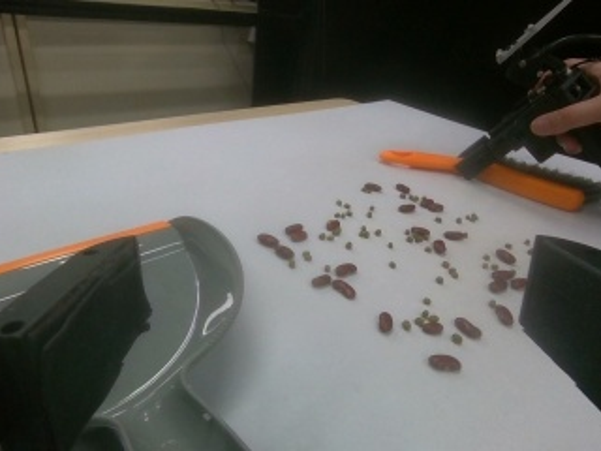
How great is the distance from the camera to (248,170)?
396mm

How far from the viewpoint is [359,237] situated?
31.4 cm

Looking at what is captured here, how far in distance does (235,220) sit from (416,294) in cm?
14.1

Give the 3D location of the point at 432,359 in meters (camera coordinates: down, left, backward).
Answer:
(0.071, -0.069, -0.215)

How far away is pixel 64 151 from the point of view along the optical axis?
0.376 metres

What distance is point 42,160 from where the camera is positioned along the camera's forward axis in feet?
1.157

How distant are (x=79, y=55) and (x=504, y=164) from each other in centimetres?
138.5

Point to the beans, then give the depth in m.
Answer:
(440, 247), 0.311 m

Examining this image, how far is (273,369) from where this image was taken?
0.197m

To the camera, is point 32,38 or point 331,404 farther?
point 32,38

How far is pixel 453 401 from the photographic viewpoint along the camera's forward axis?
0.642ft

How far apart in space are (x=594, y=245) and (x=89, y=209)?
0.417 meters

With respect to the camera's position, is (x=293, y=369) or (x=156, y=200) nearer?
(x=293, y=369)

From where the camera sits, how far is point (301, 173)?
16.03 inches

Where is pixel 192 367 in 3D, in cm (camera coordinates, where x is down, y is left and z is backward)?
(6.4, 4.9, -18.3)

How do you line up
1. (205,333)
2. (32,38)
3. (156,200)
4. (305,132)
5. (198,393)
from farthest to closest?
(32,38)
(305,132)
(156,200)
(205,333)
(198,393)

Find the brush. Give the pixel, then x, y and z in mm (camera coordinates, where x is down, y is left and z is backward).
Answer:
(494, 173), at (-56, -210, -445)

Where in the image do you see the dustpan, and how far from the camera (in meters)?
[175, 282], 0.237 meters

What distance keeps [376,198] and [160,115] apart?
56.87 inches

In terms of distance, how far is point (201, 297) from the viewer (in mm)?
224
